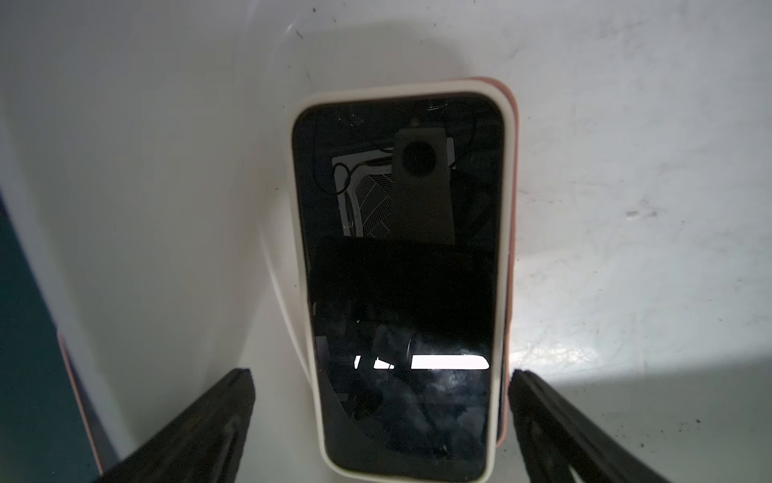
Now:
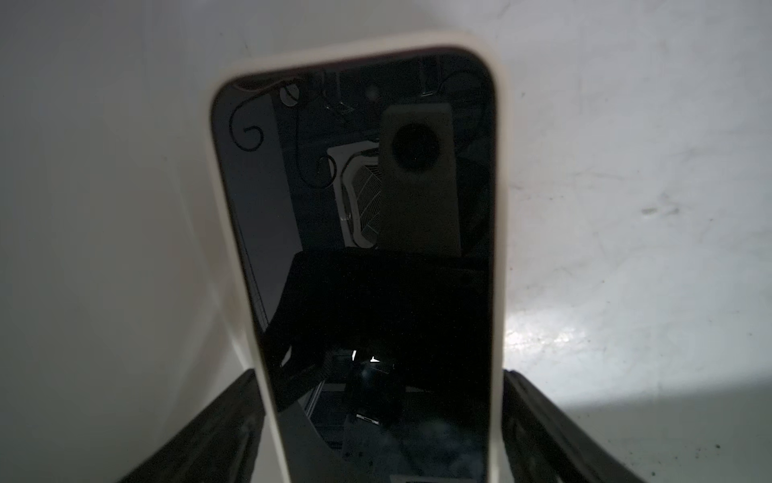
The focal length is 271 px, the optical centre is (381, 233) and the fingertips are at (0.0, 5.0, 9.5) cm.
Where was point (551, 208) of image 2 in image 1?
[551, 209]
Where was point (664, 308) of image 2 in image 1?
[648, 296]
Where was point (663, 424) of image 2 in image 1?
[650, 399]
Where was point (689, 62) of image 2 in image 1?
[660, 96]
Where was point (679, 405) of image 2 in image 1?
[663, 383]
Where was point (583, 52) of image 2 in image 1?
[576, 87]
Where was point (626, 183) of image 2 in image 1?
[612, 190]
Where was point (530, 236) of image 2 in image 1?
[534, 233]
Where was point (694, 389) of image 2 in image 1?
[675, 368]
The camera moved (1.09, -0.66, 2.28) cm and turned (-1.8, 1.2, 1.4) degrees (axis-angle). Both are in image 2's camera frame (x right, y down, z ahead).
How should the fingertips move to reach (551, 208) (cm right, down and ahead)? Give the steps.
Same point in image 1: (551, 209)
Lens distortion: small, but non-square pixels can throw off triangulation
Estimated depth: about 9.6 cm
Right of the camera = (x - centre x) * depth / focal length = (551 - 381) * 9.6 / 271 = 6.0 cm
Down from the camera = (y - centre y) * depth / focal length = (208 - 233) * 9.6 / 271 = -0.9 cm
Offset = (right, down, depth) - fingertips = (6.0, -0.9, 9.6) - (0.0, 5.0, 9.5) = (6.0, -5.9, 0.1) cm
Between the fingers? no
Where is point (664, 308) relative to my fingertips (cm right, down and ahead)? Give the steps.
Same point in image 1: (648, 296)
Lens distortion: small
Without the rotation = (648, 296) rotated by (1.8, -1.2, -1.4) degrees = (637, 280)
Disparity in y = 280 - 308 = -28 px
Pixels from centre = 280 - 233 = 47 px
Depth = (focal length * move down - pixels from centre * move ahead) / disparity = (271 * (-0.66) - 47 * 2.28) / (-28) = (-178.86 - 107.16) / (-28) = -286.02 / (-28) = 10.2 cm
Right of the camera = (x - centre x) * depth / focal length = (664 - 381) * 10.2 / 271 = 10.7 cm
Down from the camera = (y - centre y) * depth / focal length = (308 - 233) * 10.2 / 271 = 2.8 cm
Offset = (right, down, depth) - fingertips = (10.7, 2.8, 10.2) - (0.0, 5.0, 9.5) = (10.7, -2.2, 0.7) cm
Between the fingers? no
